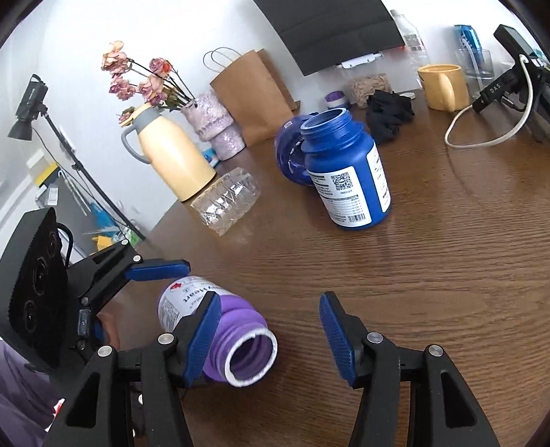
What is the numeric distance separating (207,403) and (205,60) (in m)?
0.801

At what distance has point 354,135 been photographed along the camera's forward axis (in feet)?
0.472

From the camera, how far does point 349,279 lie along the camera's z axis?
0.158m

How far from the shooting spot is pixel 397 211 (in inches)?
7.04

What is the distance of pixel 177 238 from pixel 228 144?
39.0 cm

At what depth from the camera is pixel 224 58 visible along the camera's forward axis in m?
0.522

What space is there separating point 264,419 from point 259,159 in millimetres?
490

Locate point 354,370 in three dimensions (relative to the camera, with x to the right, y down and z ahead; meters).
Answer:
(0.028, 0.050, 0.060)

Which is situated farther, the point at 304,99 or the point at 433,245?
the point at 304,99

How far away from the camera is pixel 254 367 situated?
0.115m

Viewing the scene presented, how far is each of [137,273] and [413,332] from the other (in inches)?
8.17

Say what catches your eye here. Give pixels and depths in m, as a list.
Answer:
- yellow jug (170, 159): 0.526 m

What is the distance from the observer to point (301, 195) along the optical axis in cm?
28.5

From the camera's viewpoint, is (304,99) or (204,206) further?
(304,99)

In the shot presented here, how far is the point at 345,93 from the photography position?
50.0cm

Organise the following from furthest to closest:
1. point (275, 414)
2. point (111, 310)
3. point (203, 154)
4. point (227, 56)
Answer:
point (203, 154), point (227, 56), point (111, 310), point (275, 414)

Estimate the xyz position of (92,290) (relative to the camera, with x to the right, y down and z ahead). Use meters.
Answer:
(-0.144, 0.050, 0.124)

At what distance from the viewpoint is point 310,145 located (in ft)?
0.533
